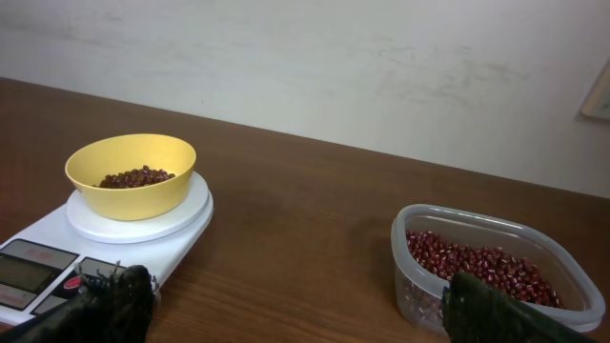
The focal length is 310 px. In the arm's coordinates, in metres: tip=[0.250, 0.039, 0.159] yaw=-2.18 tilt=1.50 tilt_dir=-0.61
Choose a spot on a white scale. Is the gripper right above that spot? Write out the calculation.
White scale: pixel (74, 236)
Where the gripper would land: below the image
Gap right in the image: about -0.206 m
Gap up in the image: about 0.160 m
Image right, in the arm's axes = (cos(yaw), sin(yaw)) = (cos(-2.18), sin(-2.18)) = (-0.572, -0.820)
Image up, in the arm's axes = (-sin(yaw), cos(yaw)) = (0.820, -0.572)
Move = gap right * image right + gap up * image up = -0.206 * (-0.572, -0.820) + 0.160 * (0.820, -0.572) = (0.249, 0.077) m
Target = tip + move = (0.250, 0.039) + (0.249, 0.077) = (0.499, 0.116) m
Length of the move = sqrt(0.249^2 + 0.077^2) = 0.261 m
Lined up (within 0.02 m)? 0.261 >= 0.02, so no
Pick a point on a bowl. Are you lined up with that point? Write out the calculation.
Bowl: pixel (119, 153)
Where the gripper would land: below the image
Gap right in the image: about -0.205 m
Gap up in the image: about 0.253 m
Image right, in the arm's axes = (cos(yaw), sin(yaw)) = (cos(-2.18), sin(-2.18)) = (-0.572, -0.820)
Image up, in the arm's axes = (-sin(yaw), cos(yaw)) = (0.820, -0.572)
Move = gap right * image right + gap up * image up = -0.205 * (-0.572, -0.820) + 0.253 * (0.820, -0.572) = (0.325, 0.023) m
Target = tip + move = (0.250, 0.039) + (0.325, 0.023) = (0.575, 0.062) m
Length of the move = sqrt(0.325^2 + 0.023^2) = 0.326 m
Lined up (within 0.02 m)? 0.326 >= 0.02, so no
